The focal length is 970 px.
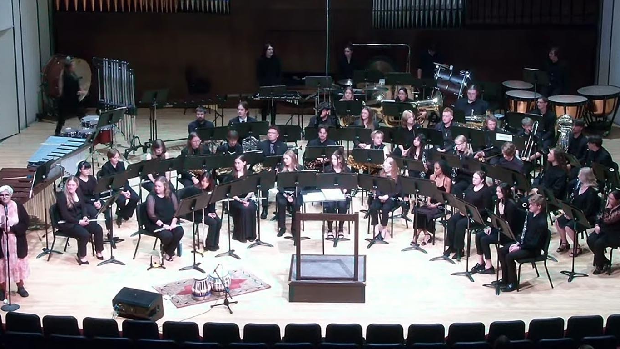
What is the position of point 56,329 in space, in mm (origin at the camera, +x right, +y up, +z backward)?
(-2342, -1431, -8991)

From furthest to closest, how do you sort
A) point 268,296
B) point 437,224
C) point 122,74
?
1. point 122,74
2. point 437,224
3. point 268,296

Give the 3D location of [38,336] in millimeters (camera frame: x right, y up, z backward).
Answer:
(-2410, -1435, -8663)

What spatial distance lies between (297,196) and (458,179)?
2289mm

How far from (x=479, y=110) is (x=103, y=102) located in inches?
265

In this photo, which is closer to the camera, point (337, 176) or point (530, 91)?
point (337, 176)

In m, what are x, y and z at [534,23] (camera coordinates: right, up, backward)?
(4.63, 3.11, -20.08)

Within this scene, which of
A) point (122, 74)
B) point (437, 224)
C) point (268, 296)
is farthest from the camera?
point (122, 74)

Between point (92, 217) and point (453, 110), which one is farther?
point (453, 110)

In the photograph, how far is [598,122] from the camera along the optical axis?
18392mm

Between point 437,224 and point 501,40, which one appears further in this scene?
point 501,40

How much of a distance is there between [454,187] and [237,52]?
345 inches

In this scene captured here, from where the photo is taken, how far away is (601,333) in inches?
354

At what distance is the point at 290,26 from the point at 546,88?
18.0ft

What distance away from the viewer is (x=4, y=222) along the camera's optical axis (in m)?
10.4

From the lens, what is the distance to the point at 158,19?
20610 millimetres

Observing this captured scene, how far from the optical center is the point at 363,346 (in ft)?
28.1

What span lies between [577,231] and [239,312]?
434 centimetres

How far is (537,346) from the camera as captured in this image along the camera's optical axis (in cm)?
857

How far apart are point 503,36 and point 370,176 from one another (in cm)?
943

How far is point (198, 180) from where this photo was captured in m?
13.5

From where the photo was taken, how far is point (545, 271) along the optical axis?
1170cm

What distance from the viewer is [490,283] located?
11.3 metres
